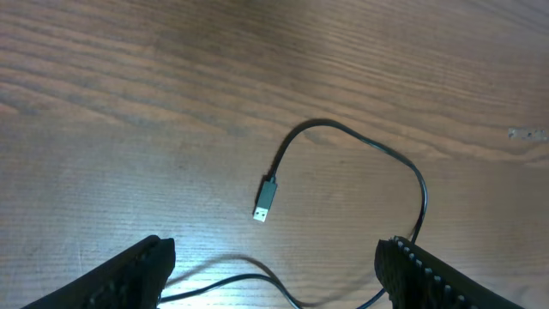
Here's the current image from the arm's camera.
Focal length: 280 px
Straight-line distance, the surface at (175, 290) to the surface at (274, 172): 144 millimeters.
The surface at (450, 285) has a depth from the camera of 64 millimeters.
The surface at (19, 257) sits 219 millimeters from the camera.
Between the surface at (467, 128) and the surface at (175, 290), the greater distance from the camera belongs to the surface at (467, 128).
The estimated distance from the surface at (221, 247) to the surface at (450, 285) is 233 millimeters.
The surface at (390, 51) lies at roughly 314 millimeters from the camera.
